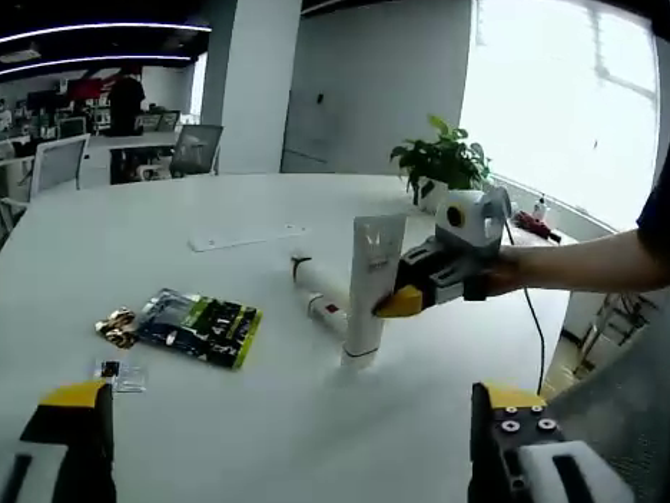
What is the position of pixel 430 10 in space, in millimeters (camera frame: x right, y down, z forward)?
(1046, -2356, 2187)

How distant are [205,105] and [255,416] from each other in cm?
326.9

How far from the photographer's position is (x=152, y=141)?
83.06 inches

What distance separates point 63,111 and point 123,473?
5.119 meters

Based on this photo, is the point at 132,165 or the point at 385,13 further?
the point at 385,13

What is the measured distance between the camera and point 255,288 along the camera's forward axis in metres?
0.452

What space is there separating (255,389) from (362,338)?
12.4 centimetres

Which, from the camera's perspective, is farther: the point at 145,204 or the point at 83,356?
the point at 145,204

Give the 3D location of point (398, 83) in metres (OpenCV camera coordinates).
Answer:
(0.691, -1.676, 2.680)

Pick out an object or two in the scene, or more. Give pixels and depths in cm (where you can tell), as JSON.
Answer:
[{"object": "potted plant", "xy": [444, 161], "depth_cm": 99.3}, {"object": "small gold wrapper", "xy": [119, 327], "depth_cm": 29.8}, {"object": "flat green-and-black packet", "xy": [198, 326], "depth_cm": 34.2}, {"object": "bright window", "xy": [563, 101]}, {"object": "white strip", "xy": [242, 241], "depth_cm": 59.5}, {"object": "big round white table", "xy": [261, 450], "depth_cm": 22.0}]

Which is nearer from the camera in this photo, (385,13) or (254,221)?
(254,221)

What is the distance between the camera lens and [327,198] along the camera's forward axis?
3.326 ft

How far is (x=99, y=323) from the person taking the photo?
0.292m

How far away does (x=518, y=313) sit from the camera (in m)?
0.525

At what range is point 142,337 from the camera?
0.971 ft

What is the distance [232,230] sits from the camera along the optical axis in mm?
638

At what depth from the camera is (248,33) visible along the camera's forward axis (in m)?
2.300

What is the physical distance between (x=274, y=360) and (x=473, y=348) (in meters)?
0.291
